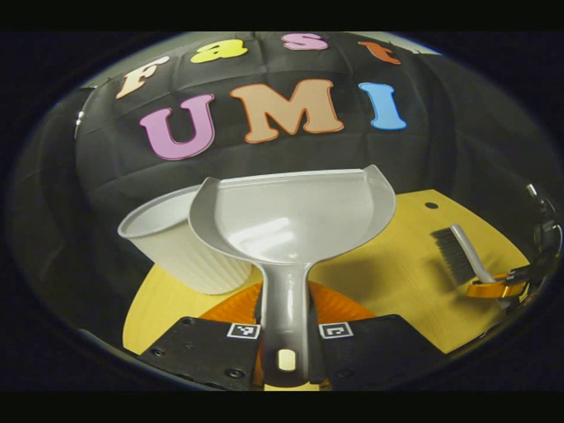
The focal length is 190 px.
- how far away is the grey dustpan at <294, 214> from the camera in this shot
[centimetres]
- I'd say 17.6 centimetres.
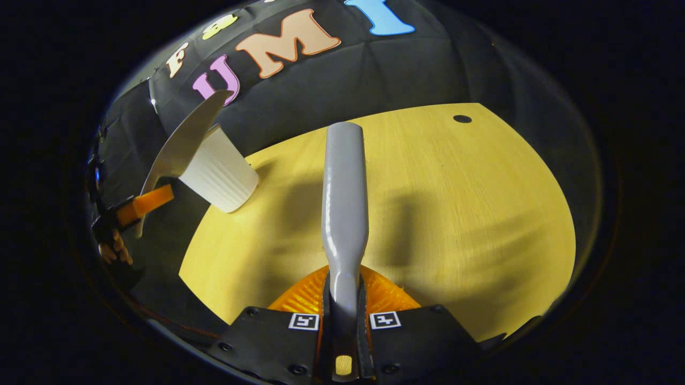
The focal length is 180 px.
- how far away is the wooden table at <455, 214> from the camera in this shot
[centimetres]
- I'd say 17.7 centimetres.
